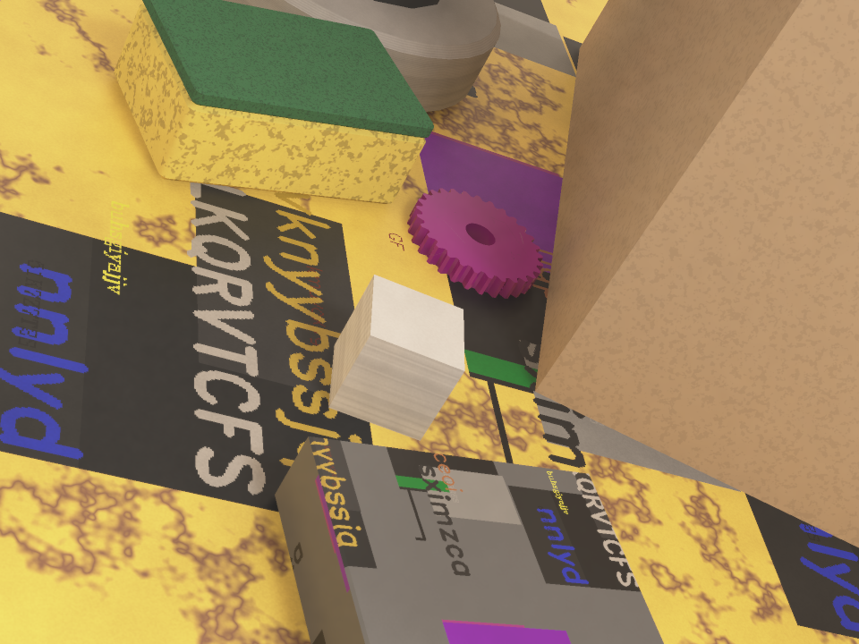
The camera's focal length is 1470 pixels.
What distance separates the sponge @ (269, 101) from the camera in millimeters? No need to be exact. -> 492 mm.
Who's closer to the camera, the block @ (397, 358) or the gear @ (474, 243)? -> The block.
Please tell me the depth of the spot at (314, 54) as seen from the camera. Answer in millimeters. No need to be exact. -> 531 mm.
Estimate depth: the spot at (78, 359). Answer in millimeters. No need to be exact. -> 415 mm.
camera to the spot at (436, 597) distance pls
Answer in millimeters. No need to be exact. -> 371 mm.
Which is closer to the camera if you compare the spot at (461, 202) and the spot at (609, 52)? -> The spot at (461, 202).
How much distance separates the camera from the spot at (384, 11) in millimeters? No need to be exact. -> 594 mm.
